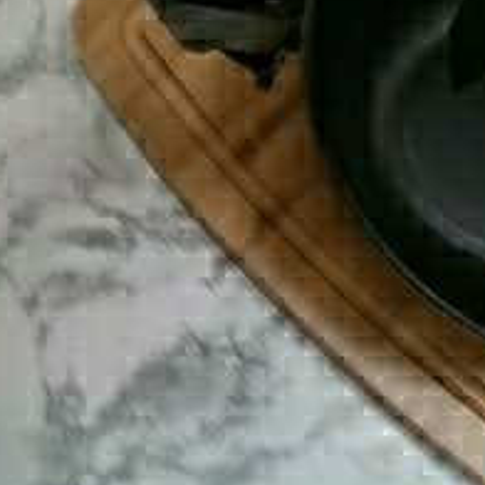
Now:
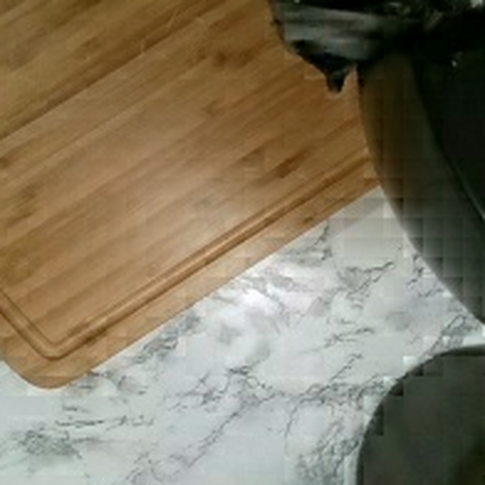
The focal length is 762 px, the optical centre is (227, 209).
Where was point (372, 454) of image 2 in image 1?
out of view
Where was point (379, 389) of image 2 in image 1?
out of view
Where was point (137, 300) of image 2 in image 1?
out of view
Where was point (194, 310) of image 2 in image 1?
out of view
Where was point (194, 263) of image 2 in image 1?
out of view
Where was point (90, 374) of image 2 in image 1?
out of view
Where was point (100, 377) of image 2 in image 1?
out of view
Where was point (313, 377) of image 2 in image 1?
out of view
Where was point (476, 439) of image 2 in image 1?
out of view
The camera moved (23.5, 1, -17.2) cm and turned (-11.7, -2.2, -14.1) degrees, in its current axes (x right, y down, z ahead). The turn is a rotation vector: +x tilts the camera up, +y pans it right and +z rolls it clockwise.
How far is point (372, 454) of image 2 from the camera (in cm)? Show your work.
In image 1: out of view, so can't triangulate
Depth by eye ≈ 44.0 cm
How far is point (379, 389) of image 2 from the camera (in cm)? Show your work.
In image 1: out of view, so can't triangulate
Depth by eye ≈ 45.8 cm
